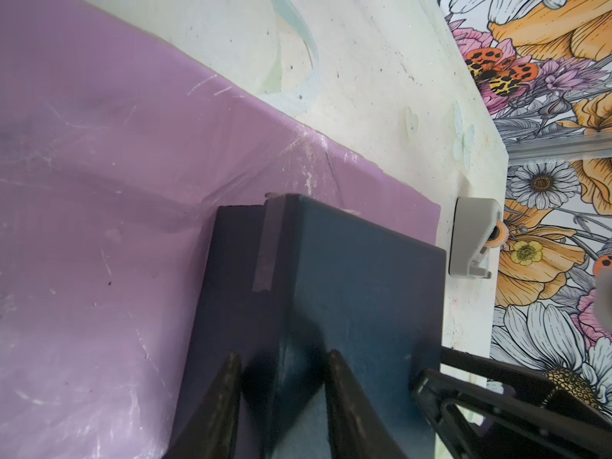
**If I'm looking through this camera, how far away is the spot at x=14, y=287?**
9.0 centimeters

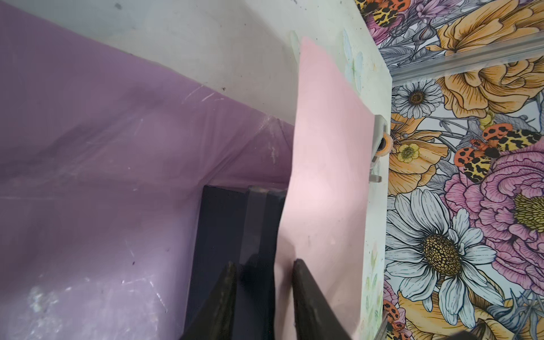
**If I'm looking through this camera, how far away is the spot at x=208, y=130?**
14.5 centimeters

